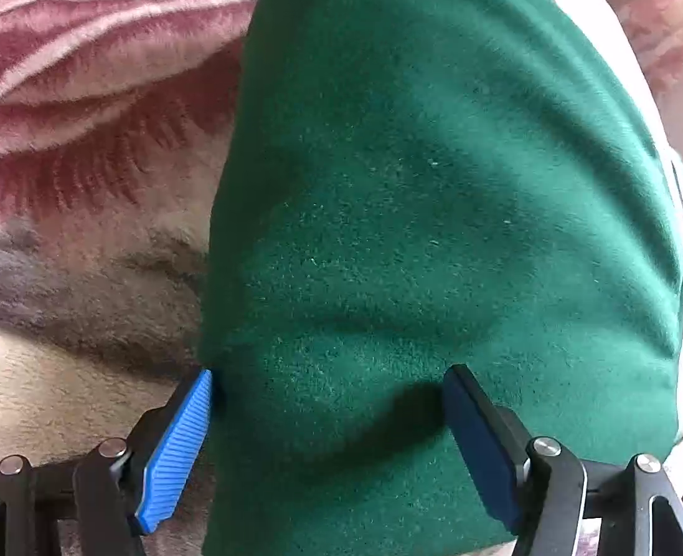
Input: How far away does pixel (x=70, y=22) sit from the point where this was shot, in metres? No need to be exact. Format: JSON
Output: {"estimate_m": 0.15}
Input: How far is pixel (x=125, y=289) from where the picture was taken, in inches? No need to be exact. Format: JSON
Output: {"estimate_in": 6}
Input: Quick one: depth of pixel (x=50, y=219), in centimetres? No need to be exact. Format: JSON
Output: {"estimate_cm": 14}
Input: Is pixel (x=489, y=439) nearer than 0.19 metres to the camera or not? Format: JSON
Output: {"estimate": true}
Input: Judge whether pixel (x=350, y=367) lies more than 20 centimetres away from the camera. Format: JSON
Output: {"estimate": false}
